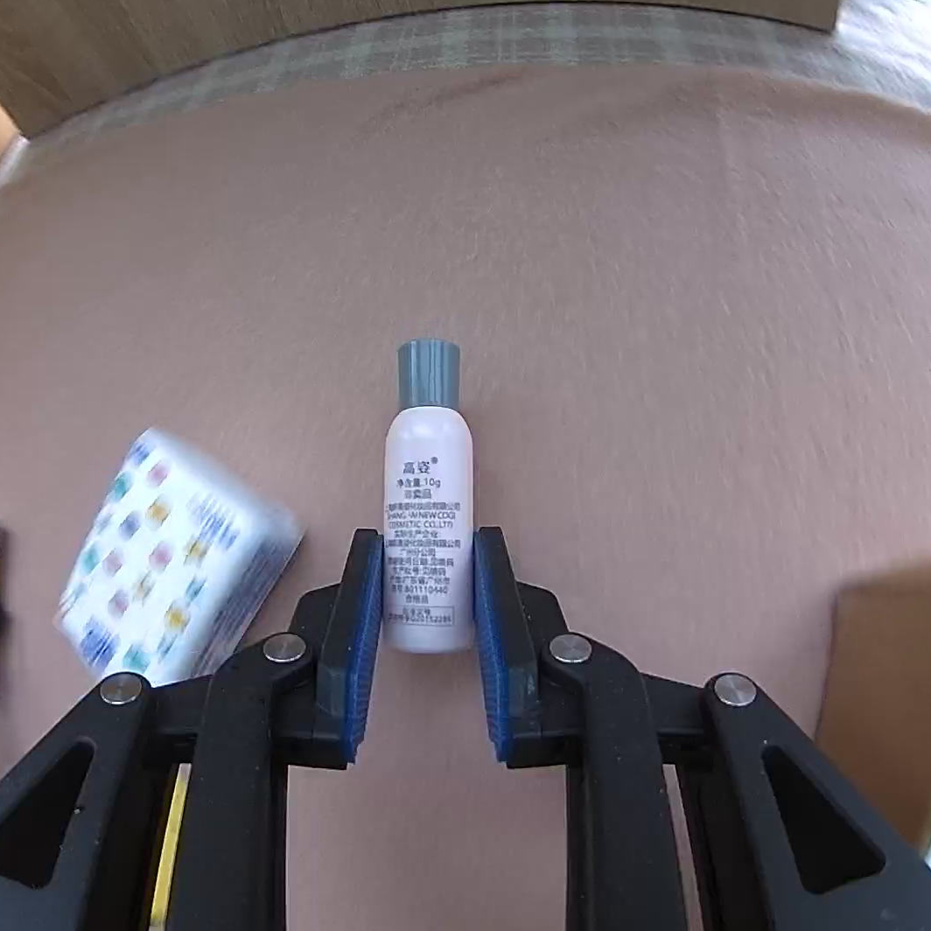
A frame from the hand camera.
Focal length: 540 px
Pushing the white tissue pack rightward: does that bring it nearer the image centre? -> Yes.
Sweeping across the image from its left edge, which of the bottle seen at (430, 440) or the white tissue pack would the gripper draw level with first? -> The white tissue pack.
